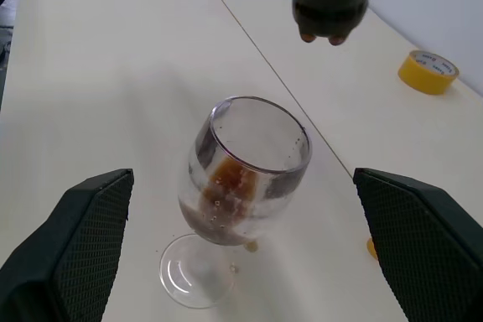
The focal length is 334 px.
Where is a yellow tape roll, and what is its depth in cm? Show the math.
Pixel: (426, 71)
Endpoints: (405, 59), (450, 85)
Apparent size = √((450 - 405)² + (85 - 59)²) = 52 px
Physical size ≈ 8.4 cm
Depth = focal length · physical size / apparent size = 334 · 8.4 / 52 = 54.0 cm
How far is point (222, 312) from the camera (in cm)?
27.8
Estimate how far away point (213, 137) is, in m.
0.176
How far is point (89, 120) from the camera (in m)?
0.398
